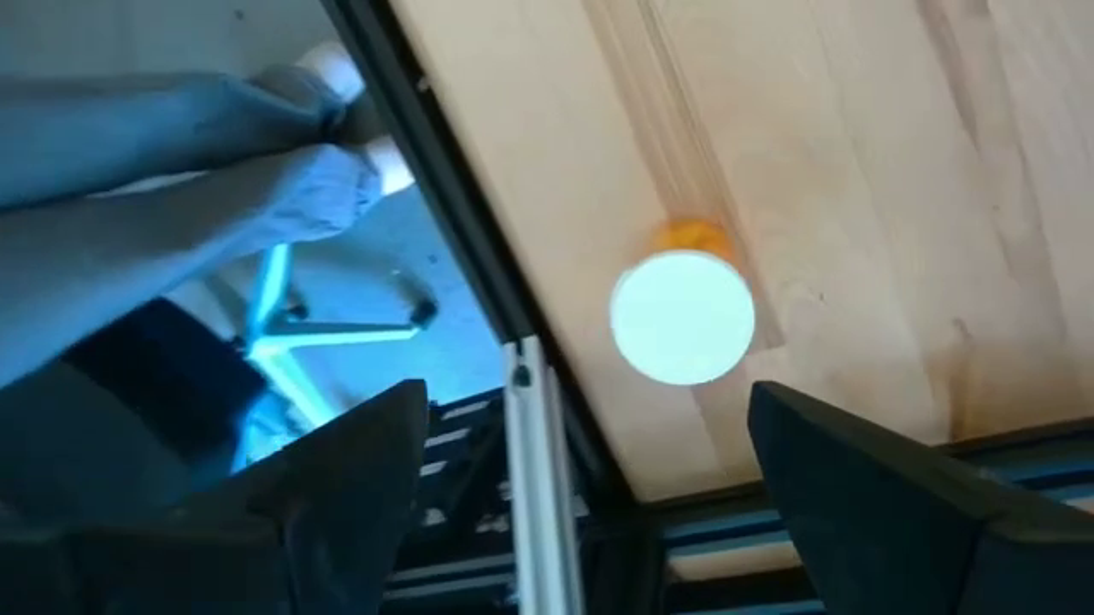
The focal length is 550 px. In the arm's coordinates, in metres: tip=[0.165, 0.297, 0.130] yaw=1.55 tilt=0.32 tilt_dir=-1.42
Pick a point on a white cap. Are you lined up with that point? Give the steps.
White cap: at (686, 311)
Spot straight below the gripper: (649, 281)
Gap right in the image ≈ 0.012 m
Gap up in the image ≈ -0.009 m
Image right, in the arm's axes = (cos(yaw), sin(yaw)) = (cos(1.55), sin(1.55)) = (0.021, 1.000)
Image up, in the arm's axes = (-sin(yaw), cos(yaw)) = (-1.000, 0.021)
Move = gap right × image right + gap up × image up = 0.012 × (0.021, 1.000) + (-0.009) × (-1.000, 0.021) = (0.009, 0.012) m
Target = tip + move = (0.165, 0.297) + (0.009, 0.012) = (0.174, 0.309) m
Length of the move = √(0.009² + 0.012²) = 0.015 m
Lined up (within 0.02 m)? 0.015 < 0.02, so yes
